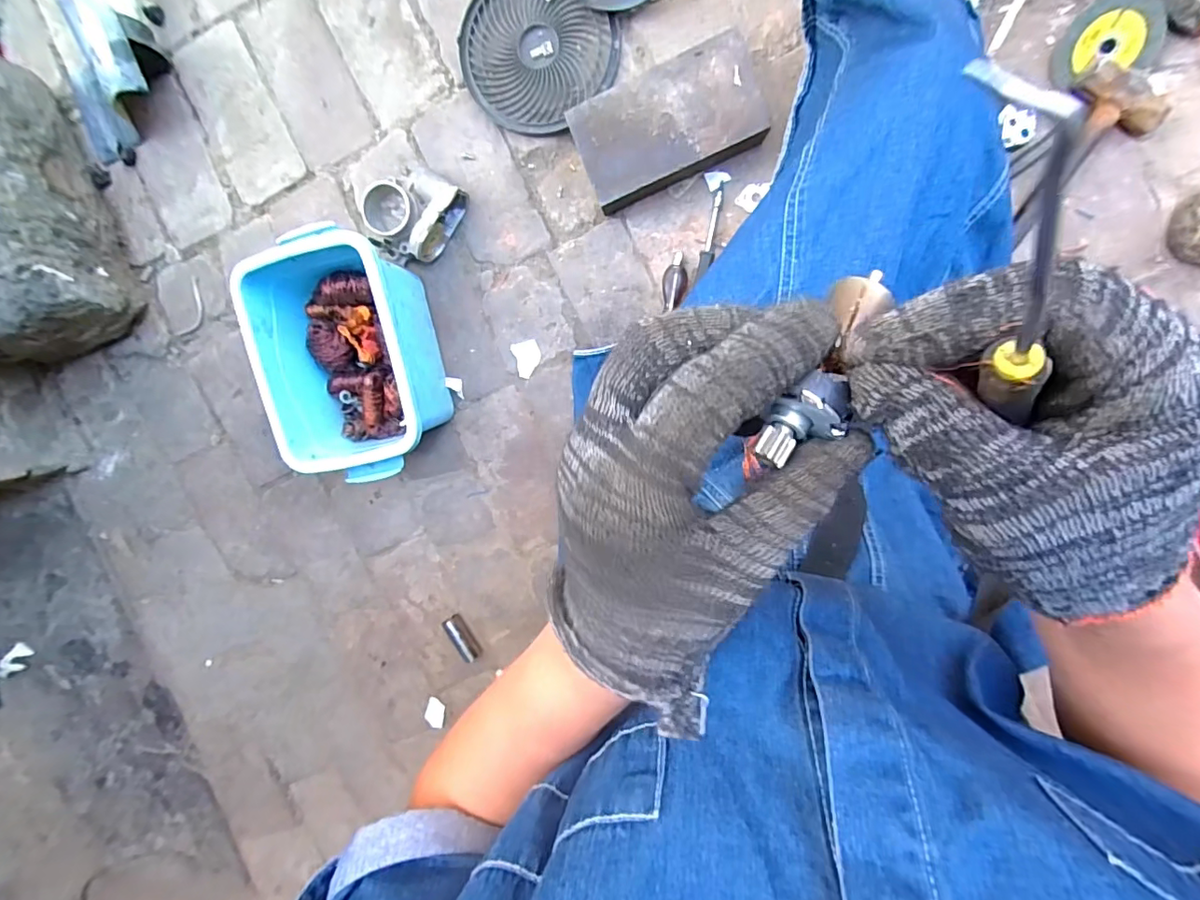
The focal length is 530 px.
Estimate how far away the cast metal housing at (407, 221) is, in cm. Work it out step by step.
Opposite edges: (359, 208), (467, 208)
Actual size ≈ 14.4 cm
Apparent size = 467 − 359 = 108 px
Distance from the camera = focal length × actual size ÷ apparent size = 530 × 14.4 ÷ 108 = 70.7 cm
